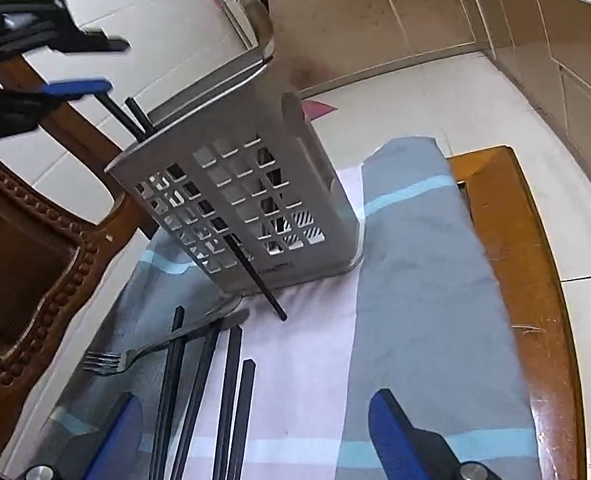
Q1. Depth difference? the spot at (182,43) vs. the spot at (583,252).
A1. ~0.693 metres

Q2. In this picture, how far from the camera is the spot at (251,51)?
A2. ~0.264 metres

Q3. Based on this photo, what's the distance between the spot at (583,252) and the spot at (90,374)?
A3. ~0.908 metres

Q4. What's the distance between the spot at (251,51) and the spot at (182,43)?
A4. ~1.338 metres

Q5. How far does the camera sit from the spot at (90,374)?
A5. ~0.338 metres

